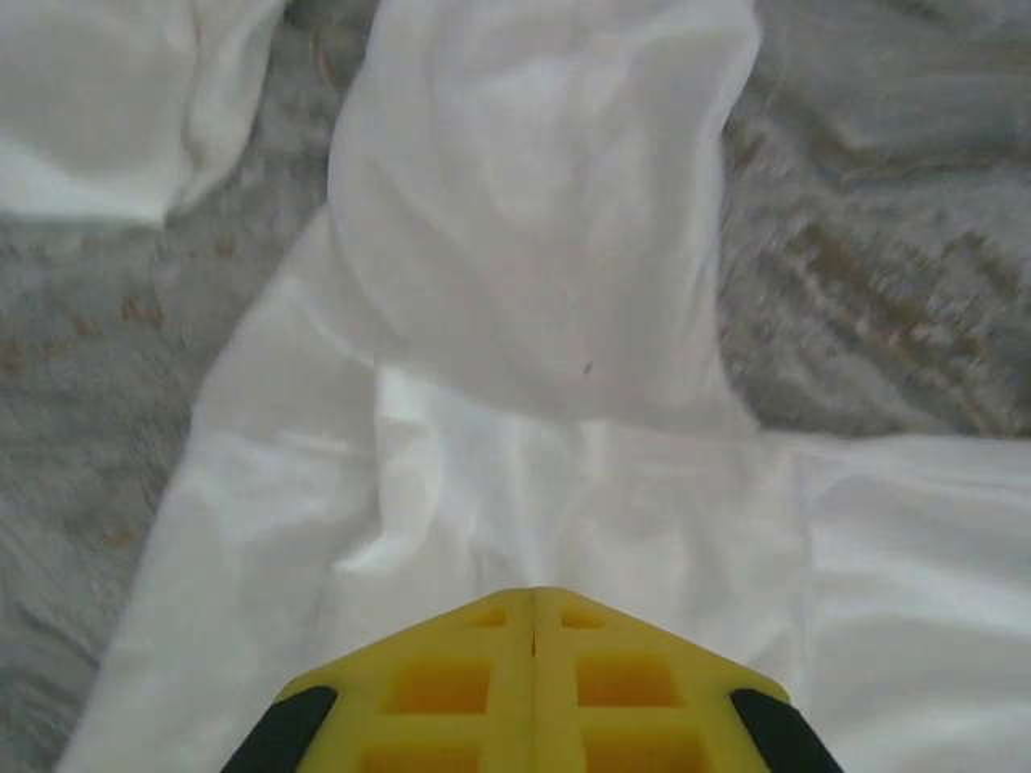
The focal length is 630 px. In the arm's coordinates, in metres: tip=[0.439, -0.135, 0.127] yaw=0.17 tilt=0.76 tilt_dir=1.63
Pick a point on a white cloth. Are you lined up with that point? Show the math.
White cloth: at (471, 398)
Spot straight below the gripper: (495, 605)
Gap right in the picture ≈ -0.009 m
Gap up in the picture ≈ 0.066 m
Picture right, in the arm's axes = (cos(yaw), sin(yaw)) = (cos(0.17), sin(0.17)) = (0.986, 0.169)
Picture up, in the arm's axes = (-sin(yaw), cos(yaw)) = (-0.169, 0.986)
Move = gap right * picture right + gap up * picture up = -0.009 * (0.986, 0.169) + 0.066 * (-0.169, 0.986) = (-0.020, 0.064) m
Target = tip + move = (0.439, -0.135) + (-0.020, 0.064) = (0.419, -0.071) m
Distance to move = sqrt((-0.020)^2 + 0.064^2) = 0.067 m
Lined up (within 0.02 m)? 0.067 >= 0.02, so no
